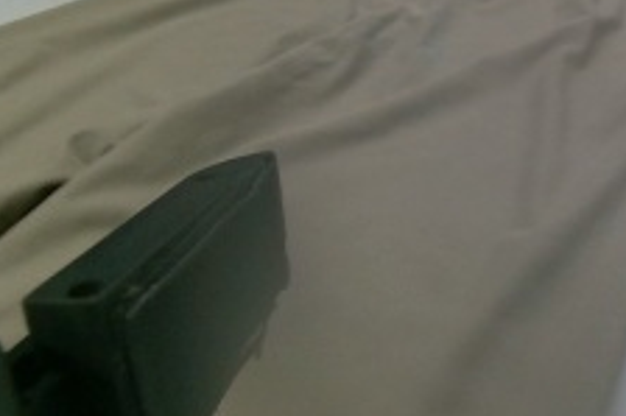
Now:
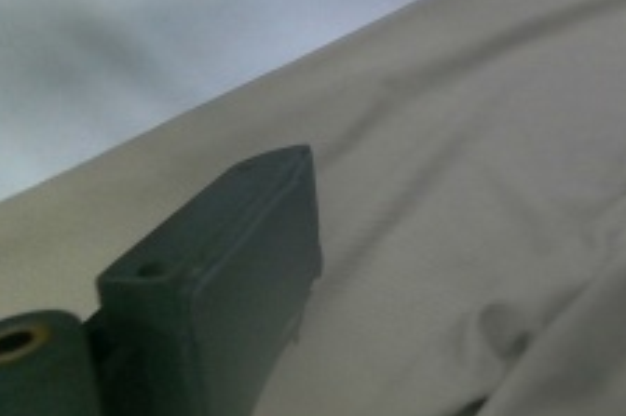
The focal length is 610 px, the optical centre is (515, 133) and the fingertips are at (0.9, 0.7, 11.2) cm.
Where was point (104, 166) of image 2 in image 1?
out of view
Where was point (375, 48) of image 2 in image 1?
[46, 25]
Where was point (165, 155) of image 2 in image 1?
out of view
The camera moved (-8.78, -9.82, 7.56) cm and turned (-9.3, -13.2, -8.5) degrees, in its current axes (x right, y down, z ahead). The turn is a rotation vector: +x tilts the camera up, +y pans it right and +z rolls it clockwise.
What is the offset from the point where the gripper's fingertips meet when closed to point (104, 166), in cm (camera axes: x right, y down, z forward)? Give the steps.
Match in image 1: out of view, so can't triangulate
Estimated depth: about 21.3 cm
Right of the camera: about -14.5 cm
Down from the camera: about 1.2 cm
Offset = (right, down, depth) - fingertips = (-14.5, 1.2, 21.3) - (0.9, 0.7, 11.2) = (-15.4, 0.5, 10.1) cm
Between the fingers? no
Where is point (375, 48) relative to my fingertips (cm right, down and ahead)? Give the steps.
Match in image 1: (46, 25)
Lens distortion: small
Without the rotation = (46, 25) rotated by (9.3, 13.2, 8.5) degrees = (248, -113)
Shift in y = -113 - 48 = -161 px
Pixels from centre = -113 - 133 = -246 px
Depth = (focal length * move down - pixels from centre * move ahead) / shift = (610 * (-9.82) - (-246) * 7.56) / (-161) = (-5990.2 - (-1859.76)) / (-161) = -4130.44 / (-161) = 25.7 cm
Right of the camera = (x - centre x) * depth / focal length = (375 - 515) * 25.7 / 610 = -5.9 cm
Down from the camera = (y - centre y) * depth / focal length = (48 - 133) * 25.7 / 610 = -3.6 cm
Offset = (right, down, depth) - fingertips = (-5.9, -3.6, 25.7) - (0.9, 0.7, 11.2) = (-6.8, -4.3, 14.5) cm
Between the fingers? no
